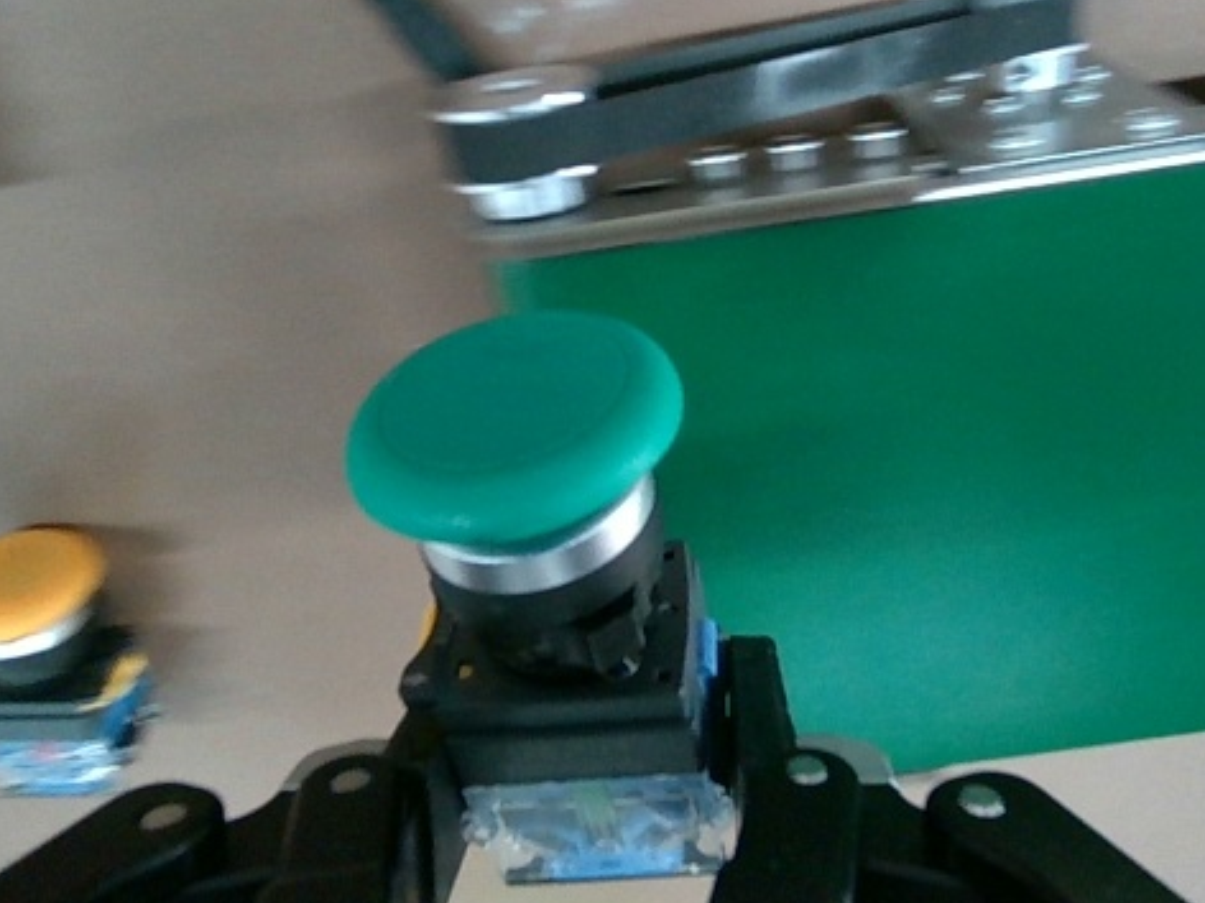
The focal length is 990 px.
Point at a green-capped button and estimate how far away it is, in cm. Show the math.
Location: (519, 422)
Edge pixels: (349, 485), (674, 376)
Apparent size = sqrt((674 - 349)^2 + (485 - 376)^2) = 343 px
Actual size ≈ 3.9 cm
Depth = focal length * actual size / apparent size = 990 * 3.9 / 343 = 11.3 cm
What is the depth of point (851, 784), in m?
0.11
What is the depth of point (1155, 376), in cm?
19.1
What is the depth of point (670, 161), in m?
0.18
